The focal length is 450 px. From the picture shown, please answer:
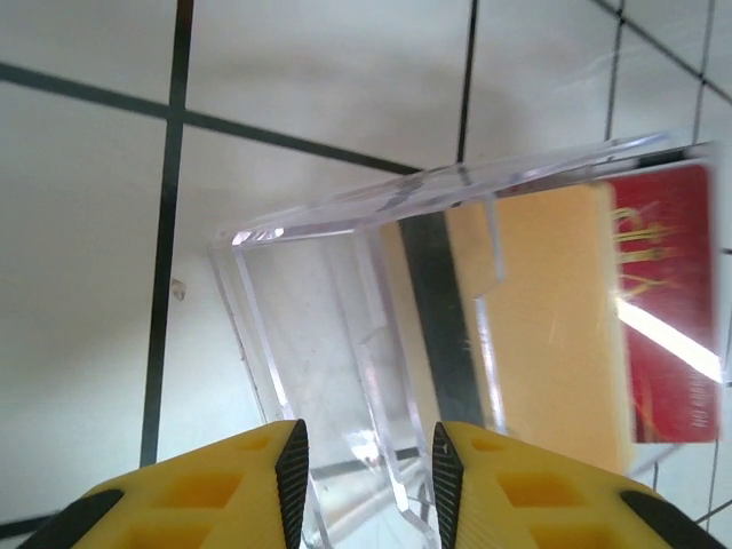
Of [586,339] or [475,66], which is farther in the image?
[475,66]

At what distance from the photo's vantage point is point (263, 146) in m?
0.13

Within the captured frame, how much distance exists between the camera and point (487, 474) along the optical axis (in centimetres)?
6.8

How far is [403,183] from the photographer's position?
15.0 centimetres

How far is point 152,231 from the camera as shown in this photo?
112mm

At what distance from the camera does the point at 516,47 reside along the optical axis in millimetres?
181

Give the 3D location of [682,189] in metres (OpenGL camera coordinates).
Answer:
(0.086, 0.024, -0.121)

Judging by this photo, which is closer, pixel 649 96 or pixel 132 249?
pixel 132 249

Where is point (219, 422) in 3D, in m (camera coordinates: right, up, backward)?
(-0.040, -0.041, -0.126)

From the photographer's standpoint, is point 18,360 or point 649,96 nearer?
point 18,360

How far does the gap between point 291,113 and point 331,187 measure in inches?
0.94

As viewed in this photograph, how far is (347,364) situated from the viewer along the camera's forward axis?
0.479 feet

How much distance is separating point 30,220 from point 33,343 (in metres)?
0.03

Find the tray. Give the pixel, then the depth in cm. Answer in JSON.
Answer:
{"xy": [309, 332], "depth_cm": 13.8}

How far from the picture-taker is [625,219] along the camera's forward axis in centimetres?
12.6

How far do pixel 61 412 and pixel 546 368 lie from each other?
0.12 m

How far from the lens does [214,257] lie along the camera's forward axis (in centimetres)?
12.1

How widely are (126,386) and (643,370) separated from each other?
0.14 m
